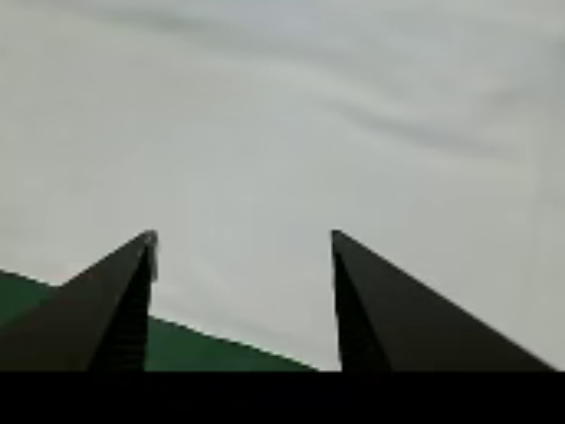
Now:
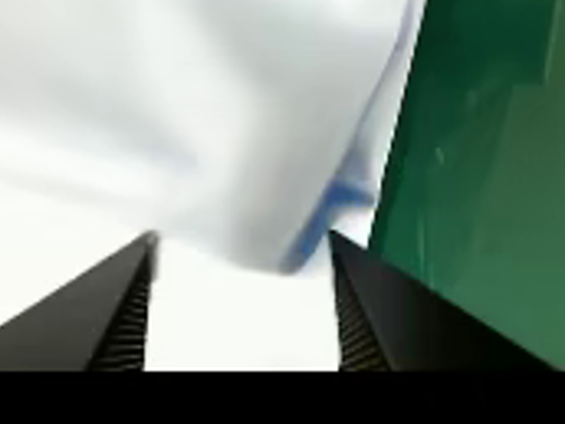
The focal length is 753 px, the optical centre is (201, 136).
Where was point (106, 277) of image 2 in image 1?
on the gripper
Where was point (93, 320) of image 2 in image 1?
on the gripper
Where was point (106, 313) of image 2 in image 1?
on the gripper
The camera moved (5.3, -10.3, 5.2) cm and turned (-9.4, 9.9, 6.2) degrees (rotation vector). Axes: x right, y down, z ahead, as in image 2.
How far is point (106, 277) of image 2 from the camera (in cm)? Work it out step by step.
In image 1: it moves with the camera, so can't triangulate
Depth: about 14.0 cm
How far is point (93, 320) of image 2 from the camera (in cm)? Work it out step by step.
In image 1: it moves with the camera, so can't triangulate
Depth: about 12.2 cm
